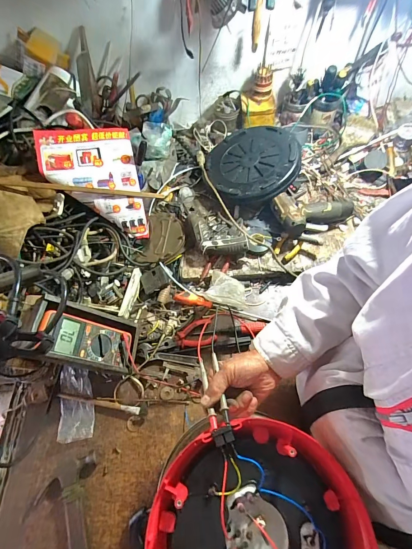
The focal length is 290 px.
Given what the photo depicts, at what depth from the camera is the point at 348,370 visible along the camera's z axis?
40.1cm

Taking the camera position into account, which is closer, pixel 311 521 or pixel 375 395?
pixel 375 395

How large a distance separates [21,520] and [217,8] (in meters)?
1.063

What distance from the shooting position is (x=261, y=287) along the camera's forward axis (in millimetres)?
688

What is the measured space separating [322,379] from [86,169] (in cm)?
63.0

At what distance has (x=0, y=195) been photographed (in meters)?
0.591

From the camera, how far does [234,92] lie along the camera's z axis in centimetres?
83.7

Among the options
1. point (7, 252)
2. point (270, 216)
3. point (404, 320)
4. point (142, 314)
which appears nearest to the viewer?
point (404, 320)

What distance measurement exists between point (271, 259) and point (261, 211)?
5.34 inches

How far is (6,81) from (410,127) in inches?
41.65

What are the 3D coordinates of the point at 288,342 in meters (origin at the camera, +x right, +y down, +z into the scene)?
(0.124, 0.102, 0.431)

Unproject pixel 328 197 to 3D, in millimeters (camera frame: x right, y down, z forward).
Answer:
(327, -206, 770)

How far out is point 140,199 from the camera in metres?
0.665

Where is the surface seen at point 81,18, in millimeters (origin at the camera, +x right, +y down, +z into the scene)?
(-296, -611, 689)

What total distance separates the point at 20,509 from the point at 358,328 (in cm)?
61.8

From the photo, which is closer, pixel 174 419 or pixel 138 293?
pixel 174 419

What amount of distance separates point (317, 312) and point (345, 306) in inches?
1.68

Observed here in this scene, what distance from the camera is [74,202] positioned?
657 millimetres

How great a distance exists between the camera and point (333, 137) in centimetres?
82.7

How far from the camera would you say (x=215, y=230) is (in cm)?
72.9

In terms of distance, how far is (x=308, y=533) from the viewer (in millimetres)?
354

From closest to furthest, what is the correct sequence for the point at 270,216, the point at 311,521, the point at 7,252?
1. the point at 311,521
2. the point at 7,252
3. the point at 270,216

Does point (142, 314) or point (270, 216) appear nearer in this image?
point (142, 314)
